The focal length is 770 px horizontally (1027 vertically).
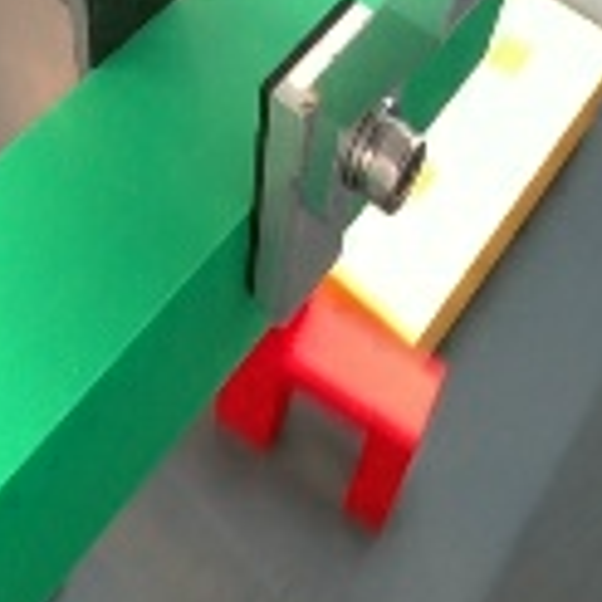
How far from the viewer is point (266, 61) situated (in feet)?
0.50

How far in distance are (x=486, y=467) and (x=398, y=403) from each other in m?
0.09

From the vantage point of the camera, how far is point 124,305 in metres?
0.12

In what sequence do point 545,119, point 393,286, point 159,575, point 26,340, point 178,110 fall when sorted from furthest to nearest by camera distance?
1. point 545,119
2. point 393,286
3. point 159,575
4. point 178,110
5. point 26,340

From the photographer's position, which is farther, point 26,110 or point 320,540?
point 26,110

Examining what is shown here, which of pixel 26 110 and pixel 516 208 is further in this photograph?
pixel 26 110

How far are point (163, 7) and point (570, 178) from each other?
0.40 meters

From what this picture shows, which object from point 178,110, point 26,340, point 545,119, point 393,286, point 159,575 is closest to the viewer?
point 26,340

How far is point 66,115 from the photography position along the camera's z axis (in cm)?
13.5

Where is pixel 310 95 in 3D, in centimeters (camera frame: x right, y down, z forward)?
(0.1, -2.3, 11.6)

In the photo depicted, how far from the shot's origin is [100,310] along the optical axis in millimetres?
118

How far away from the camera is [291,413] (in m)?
0.40

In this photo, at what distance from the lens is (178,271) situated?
4.93 inches

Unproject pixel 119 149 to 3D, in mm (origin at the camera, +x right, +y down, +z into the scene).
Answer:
(-32, -20, 134)

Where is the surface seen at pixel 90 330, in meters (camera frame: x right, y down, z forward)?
(-0.033, 0.003, 0.116)

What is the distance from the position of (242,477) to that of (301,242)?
0.851 ft

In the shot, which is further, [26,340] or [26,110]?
[26,110]

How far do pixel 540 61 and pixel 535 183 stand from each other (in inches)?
2.36

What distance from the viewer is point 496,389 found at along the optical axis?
428 millimetres

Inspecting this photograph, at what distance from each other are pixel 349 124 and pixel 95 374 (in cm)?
4.7

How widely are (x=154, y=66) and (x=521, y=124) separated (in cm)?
33.4

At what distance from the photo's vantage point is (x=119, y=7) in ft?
0.48

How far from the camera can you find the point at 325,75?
0.386 ft
